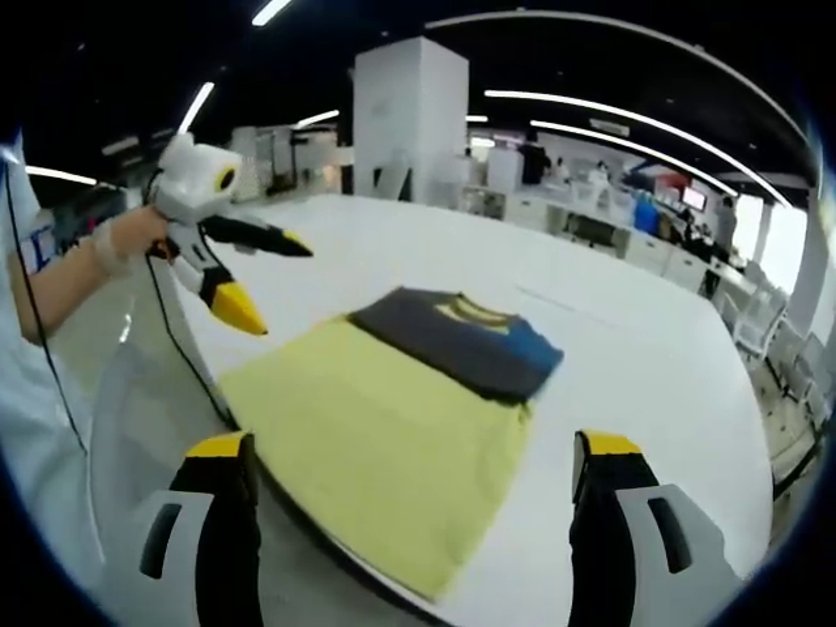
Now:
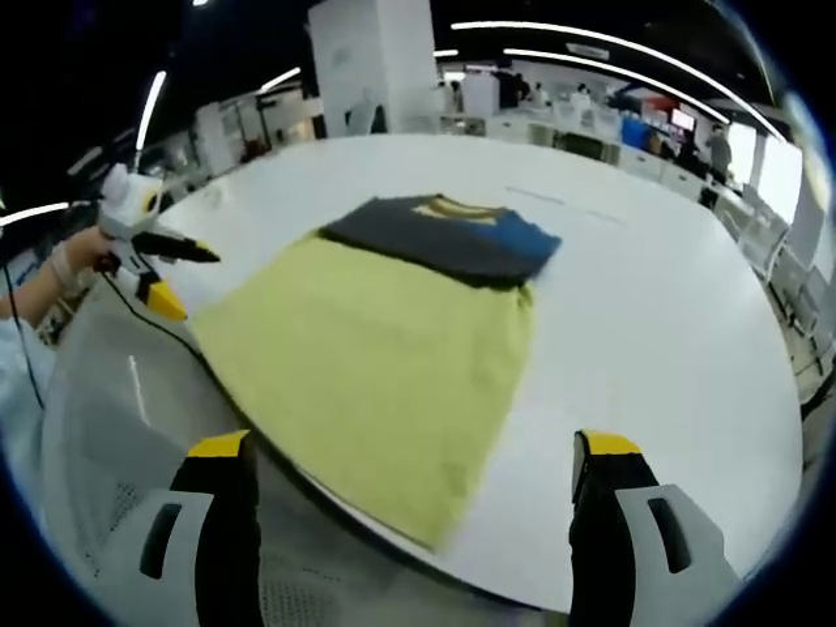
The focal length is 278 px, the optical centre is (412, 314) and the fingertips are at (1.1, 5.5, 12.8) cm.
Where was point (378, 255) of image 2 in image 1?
[401, 353]
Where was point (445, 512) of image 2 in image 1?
[444, 574]
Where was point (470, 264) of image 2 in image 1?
[483, 376]
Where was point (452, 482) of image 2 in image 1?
[451, 552]
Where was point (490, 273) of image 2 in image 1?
[499, 388]
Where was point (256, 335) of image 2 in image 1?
[287, 412]
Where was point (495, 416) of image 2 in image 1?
[491, 506]
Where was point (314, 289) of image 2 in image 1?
[342, 377]
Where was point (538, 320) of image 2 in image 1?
[535, 432]
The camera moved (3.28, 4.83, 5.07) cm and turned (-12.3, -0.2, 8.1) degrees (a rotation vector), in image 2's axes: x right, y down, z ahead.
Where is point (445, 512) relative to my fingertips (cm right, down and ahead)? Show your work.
Same point in image 1: (444, 574)
Lens distortion: too large to triangulate
Estimated depth ≈ 14.0 cm
Right of the camera ≈ 2.0 cm
Down from the camera ≈ 12.3 cm
From the fingertips = (right, down, depth) - fingertips = (2.0, 12.3, 14.0) - (1.1, 5.5, 12.8) = (0.9, 6.8, 1.2) cm
Would closing now pinch that exact spot? no
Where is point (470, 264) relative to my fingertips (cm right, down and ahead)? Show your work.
Same point in image 1: (483, 376)
Lens distortion: too large to triangulate
Estimated depth ≈ 31.0 cm
Right of the camera ≈ 6.7 cm
Down from the camera ≈ -5.7 cm
From the fingertips = (right, down, depth) - fingertips = (6.7, -5.7, 31.0) - (1.1, 5.5, 12.8) = (5.6, -11.2, 18.2) cm
Would closing now pinch that exact spot? no
